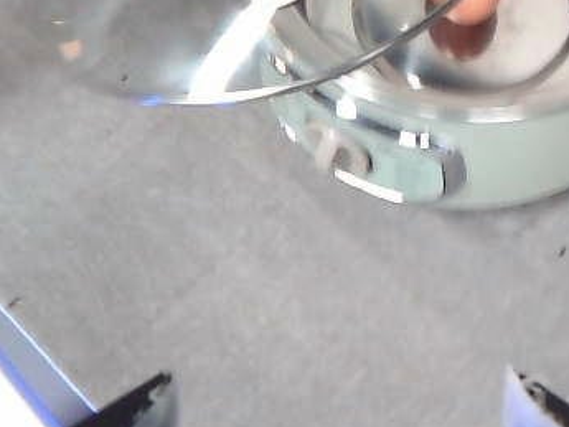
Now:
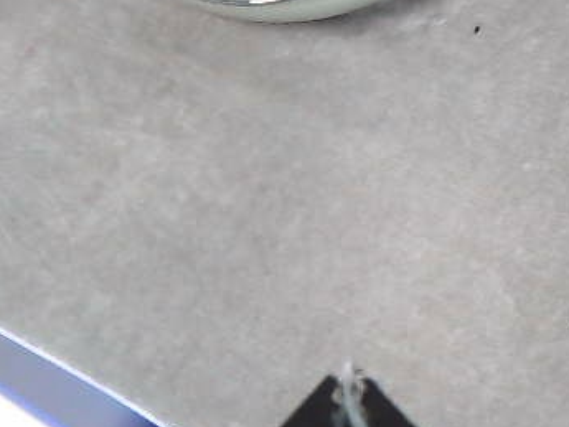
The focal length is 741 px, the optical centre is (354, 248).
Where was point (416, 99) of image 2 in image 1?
[490, 300]
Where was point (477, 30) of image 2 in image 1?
[562, 252]
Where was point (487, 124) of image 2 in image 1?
[545, 347]
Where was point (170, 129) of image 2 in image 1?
[267, 250]
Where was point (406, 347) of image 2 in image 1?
out of view
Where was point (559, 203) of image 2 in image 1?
out of view
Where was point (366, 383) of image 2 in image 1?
on the gripper
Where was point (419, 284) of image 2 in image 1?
out of view
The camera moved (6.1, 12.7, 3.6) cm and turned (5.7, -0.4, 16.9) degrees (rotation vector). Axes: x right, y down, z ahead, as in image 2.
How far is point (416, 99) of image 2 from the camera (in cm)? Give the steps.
Match in image 1: (490, 300)
Lens distortion: small
With the camera's turn undone = (490, 300) rotated by (-5.7, 0.4, -16.9) degrees = (517, 331)
Disparity in y = 331 − 99 = 232 px
Pixels from centre = 331 − 248 = 83 px
Depth = (focal length × move down − pixels from centre × move ahead) ÷ disparity = (741 × 12.7 − 83 × 3.6) ÷ 232 = (9410.7 − 298.8) ÷ 232 = 9111.9 ÷ 232 = 39.3 cm
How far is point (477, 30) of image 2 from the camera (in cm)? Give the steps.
Match in image 1: (562, 252)
Lens distortion: small
With the camera's turn undone = (562, 252) rotated by (-5.7, 0.4, -16.9) degrees = (571, 263)
Disparity in y = 263 − 30 = 233 px
Pixels from centre = 263 − 248 = 15 px
Depth = (focal length × move down − pixels from centre × move ahead) ÷ disparity = (741 × 12.7 − 15 × 3.6) ÷ 233 = (9410.7 − 54) ÷ 233 = 9356.7 ÷ 233 = 40.2 cm
